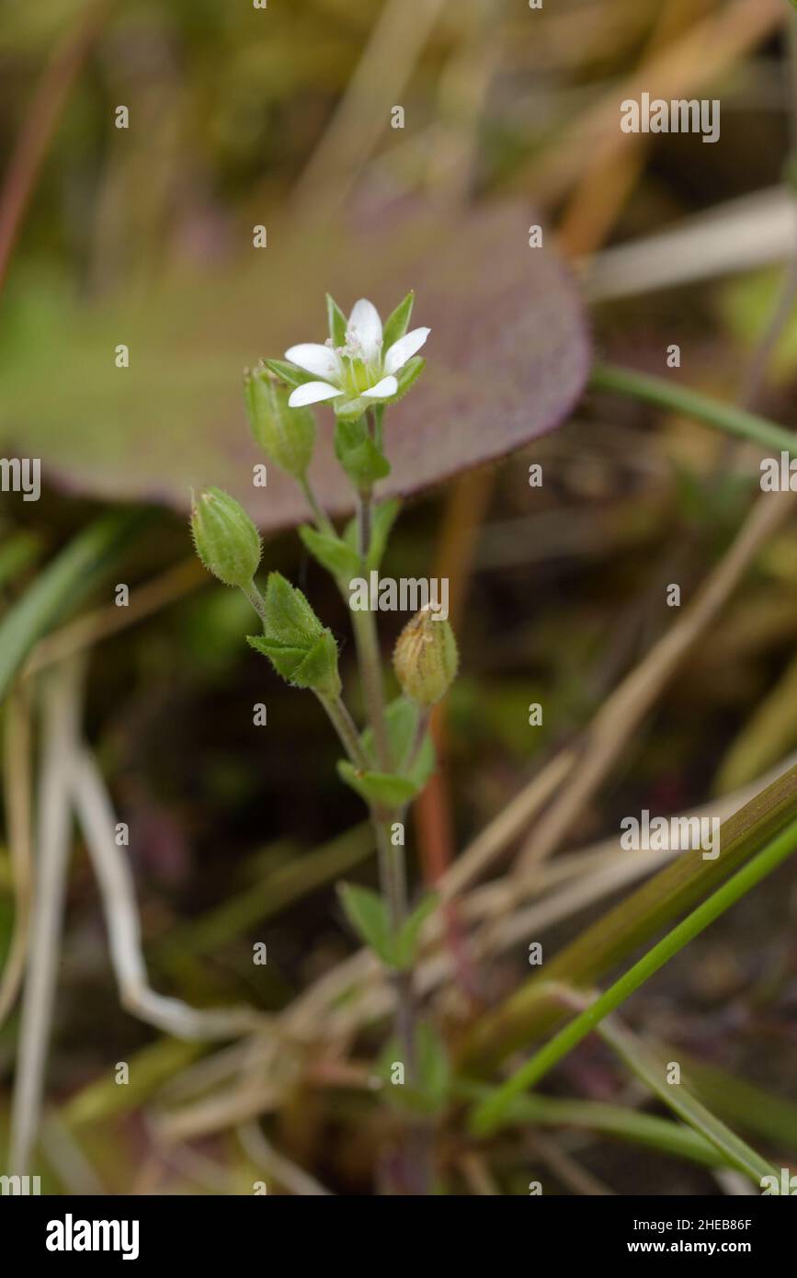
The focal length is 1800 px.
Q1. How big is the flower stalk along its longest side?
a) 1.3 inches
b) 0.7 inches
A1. a) 1.3 inches

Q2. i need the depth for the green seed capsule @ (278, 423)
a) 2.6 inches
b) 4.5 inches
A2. a) 2.6 inches

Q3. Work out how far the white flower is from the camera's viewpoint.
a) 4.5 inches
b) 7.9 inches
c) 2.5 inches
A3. c) 2.5 inches

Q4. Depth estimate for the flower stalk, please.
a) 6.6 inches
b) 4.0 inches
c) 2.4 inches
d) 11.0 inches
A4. c) 2.4 inches

